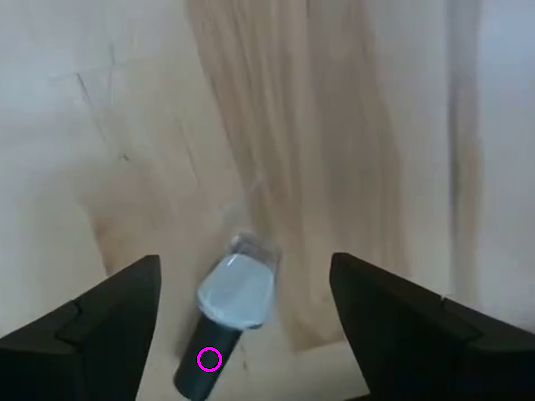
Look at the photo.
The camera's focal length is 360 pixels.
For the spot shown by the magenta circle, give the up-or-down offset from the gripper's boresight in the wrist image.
down by 46mm
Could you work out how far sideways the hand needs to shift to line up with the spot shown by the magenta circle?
left by 13mm
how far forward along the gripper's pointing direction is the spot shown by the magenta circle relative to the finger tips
approximately 11mm
